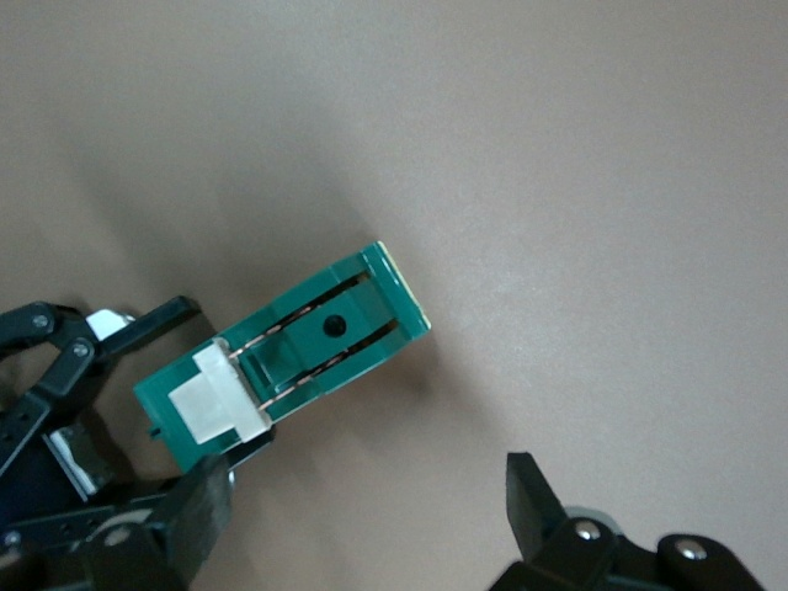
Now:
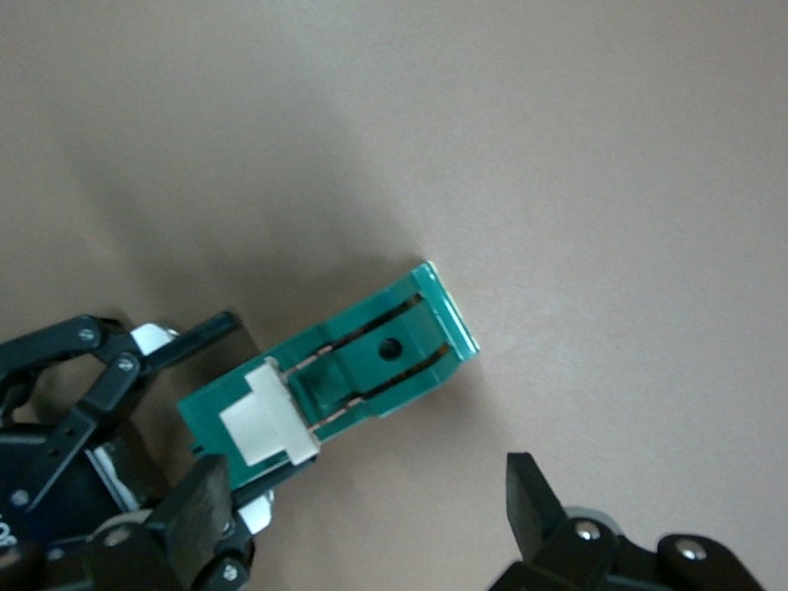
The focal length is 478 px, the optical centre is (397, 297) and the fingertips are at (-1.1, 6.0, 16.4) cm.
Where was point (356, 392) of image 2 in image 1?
[305, 370]
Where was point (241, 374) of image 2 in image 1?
[191, 356]
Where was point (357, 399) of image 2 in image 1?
[307, 377]
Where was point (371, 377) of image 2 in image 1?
[317, 354]
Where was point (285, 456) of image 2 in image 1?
[234, 434]
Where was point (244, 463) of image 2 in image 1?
[194, 442]
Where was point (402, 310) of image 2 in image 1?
[345, 288]
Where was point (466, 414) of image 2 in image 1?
[423, 391]
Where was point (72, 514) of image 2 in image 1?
[27, 497]
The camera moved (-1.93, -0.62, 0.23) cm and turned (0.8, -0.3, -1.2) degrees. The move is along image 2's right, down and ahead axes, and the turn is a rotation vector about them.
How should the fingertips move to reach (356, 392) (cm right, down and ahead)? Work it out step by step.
Match in image 1: (305, 370)
Lens distortion: small
With the camera's turn undone = (305, 370) rotated by (-0.8, 0.3, 1.2) degrees = (306, 375)
Shift in x = 306 - 356 = -50 px
Pixels from centre = 306 - 397 = -91 px
Depth = (focal length * move right - pixels from centre * move ahead) / shift = (478 * (-1.93) - (-91) * 0.23) / (-50) = (-922.54 - (-20.93)) / (-50) = -901.61 / (-50) = 18.0 cm
Right of the camera = (x - centre x) * depth / focal length = (356 - 397) * 18.0 / 478 = -1.5 cm
Down from the camera = (y - centre y) * depth / focal length = (392 - 297) * 18.0 / 478 = 3.6 cm
From the fingertips = (right, down, depth) - fingertips = (-1.5, 3.6, 18.0) - (-1.1, 6.0, 16.4) = (-0.4, -2.4, 1.6) cm
Is that point where the fingertips would close? no
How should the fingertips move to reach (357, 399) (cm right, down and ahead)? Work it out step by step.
Match in image 1: (307, 377)
Lens distortion: small
With the camera's turn undone = (307, 377) rotated by (-0.8, 0.3, 1.2) degrees = (308, 382)
Shift in x = 308 - 357 = -49 px
Pixels from centre = 308 - 397 = -89 px
Depth = (focal length * move right - pixels from centre * move ahead) / shift = (478 * (-1.93) - (-89) * 0.23) / (-49) = (-922.54 - (-20.47)) / (-49) = -902.07 / (-49) = 18.4 cm
Right of the camera = (x - centre x) * depth / focal length = (357 - 397) * 18.4 / 478 = -1.5 cm
Down from the camera = (y - centre y) * depth / focal length = (399 - 297) * 18.4 / 478 = 3.9 cm
From the fingertips = (right, down, depth) - fingertips = (-1.5, 3.9, 18.4) - (-1.1, 6.0, 16.4) = (-0.4, -2.1, 2.0) cm
Is that point where the fingertips would close? no
